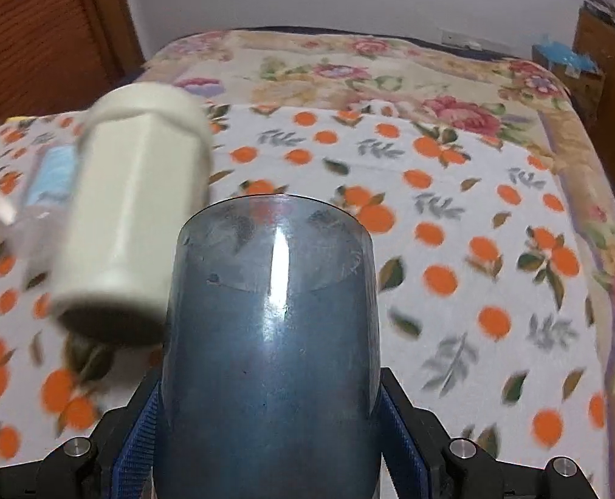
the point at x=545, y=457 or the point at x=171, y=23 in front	the point at x=545, y=457
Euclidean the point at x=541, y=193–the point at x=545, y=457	19.8 centimeters
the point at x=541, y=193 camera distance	25.4 centimeters
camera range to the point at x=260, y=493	6.7 centimeters
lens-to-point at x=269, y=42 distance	110.5 centimeters
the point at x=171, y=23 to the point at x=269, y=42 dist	127.0 centimeters
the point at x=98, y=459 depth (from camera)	6.3 centimeters
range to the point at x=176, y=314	9.6 centimeters
